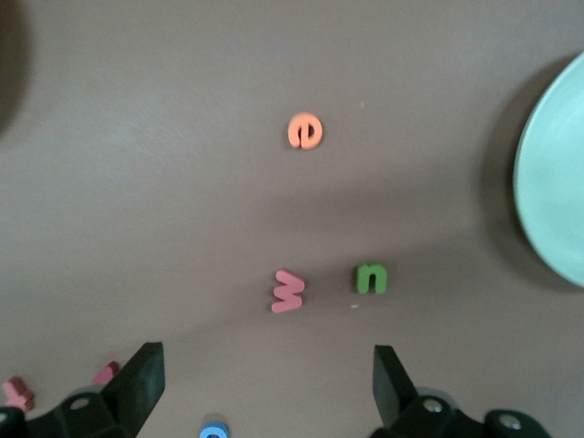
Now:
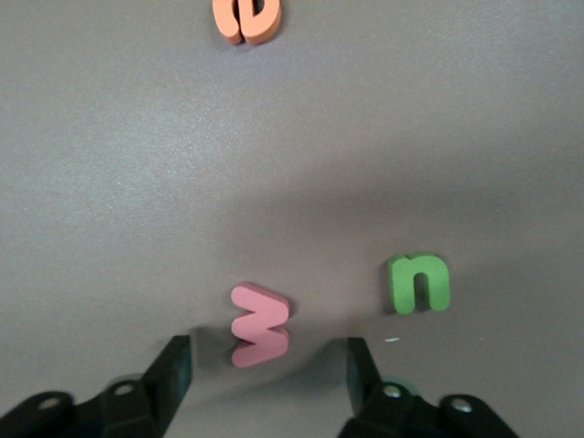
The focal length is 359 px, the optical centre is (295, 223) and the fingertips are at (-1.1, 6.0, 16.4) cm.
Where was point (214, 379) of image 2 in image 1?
[259, 317]
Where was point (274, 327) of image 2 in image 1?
[296, 293]
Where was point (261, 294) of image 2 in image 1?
[291, 275]
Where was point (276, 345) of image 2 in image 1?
[296, 302]
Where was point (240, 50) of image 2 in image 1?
[298, 151]
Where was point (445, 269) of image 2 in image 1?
[385, 273]
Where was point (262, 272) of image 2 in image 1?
[292, 262]
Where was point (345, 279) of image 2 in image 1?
[334, 272]
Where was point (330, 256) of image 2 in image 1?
[328, 259]
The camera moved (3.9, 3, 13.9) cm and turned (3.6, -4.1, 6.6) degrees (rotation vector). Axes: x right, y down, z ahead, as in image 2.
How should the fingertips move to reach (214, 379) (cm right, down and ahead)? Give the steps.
Match in image 1: (259, 317)
Lens distortion: small
With the camera's turn undone = (259, 317) rotated by (-3.6, 4.1, -6.6) degrees = (297, 343)
Parallax in x = 297 − 214 = 83 px
Pixels from centre = 297 − 295 = 2 px
Depth = (focal length × move right − pixels from centre × move ahead) / parallax = (359 × 3.9 − 2 × 13.9) / 83 = (1400.1 − 27.8) / 83 = 1372.3 / 83 = 16.5 cm
Right of the camera = (x − centre x) × depth / focal length = (214 − 295) × 16.5 / 359 = -3.7 cm
Down from the camera = (y − centre y) × depth / focal length = (379 − 223) × 16.5 / 359 = 7.2 cm
From the fingertips = (right, down, depth) − fingertips = (-3.7, 7.2, 16.5) − (-1.1, 6.0, 16.4) = (-2.6, 1.2, 0.1) cm
Is that point where the fingertips would close? maybe
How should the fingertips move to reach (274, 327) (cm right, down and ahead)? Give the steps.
Match in image 1: (296, 293)
Lens distortion: small
With the camera's turn undone = (296, 293) rotated by (-3.6, 4.1, -6.6) degrees = (331, 315)
Parallax in x = 331 − 274 = 57 px
Pixels from centre = 331 − 295 = 36 px
Depth = (focal length × move right − pixels from centre × move ahead) / parallax = (359 × 3.9 − 36 × 13.9) / 57 = (1400.1 − 500.4) / 57 = 899.7 / 57 = 15.8 cm
Right of the camera = (x − centre x) × depth / focal length = (274 − 295) × 15.8 / 359 = -0.9 cm
Down from the camera = (y − centre y) × depth / focal length = (327 − 223) × 15.8 / 359 = 4.6 cm
From the fingertips = (right, down, depth) − fingertips = (-0.9, 4.6, 15.8) − (-1.1, 6.0, 16.4) = (0.2, -1.4, -0.6) cm
Is that point where the fingertips would close? maybe
